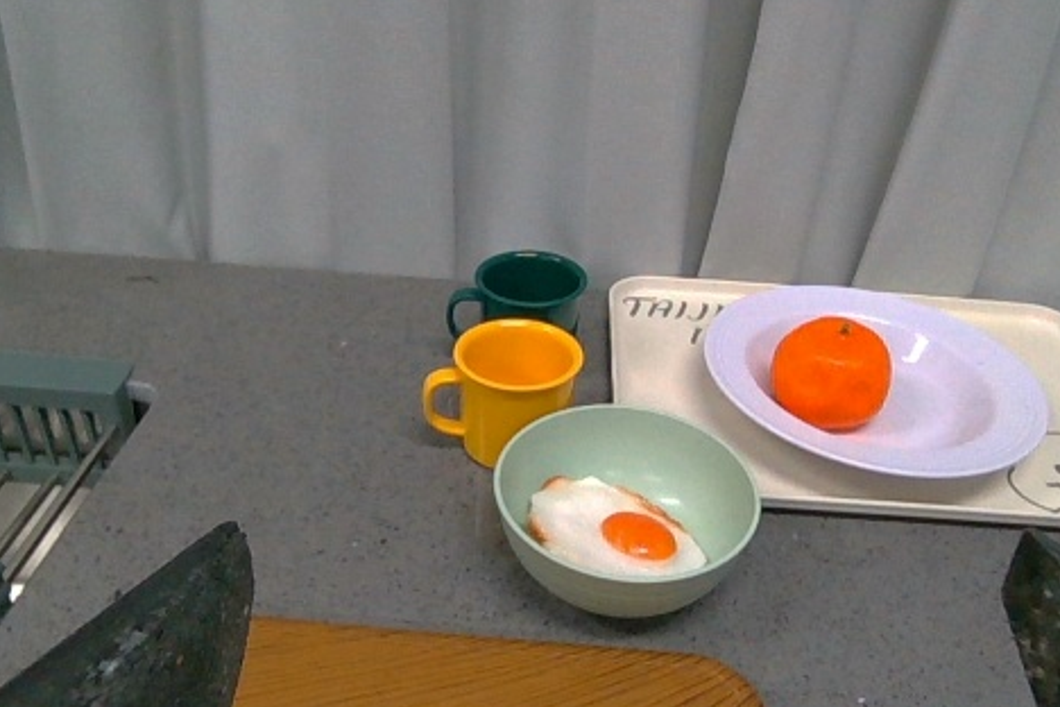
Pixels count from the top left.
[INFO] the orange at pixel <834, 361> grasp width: 7 cm
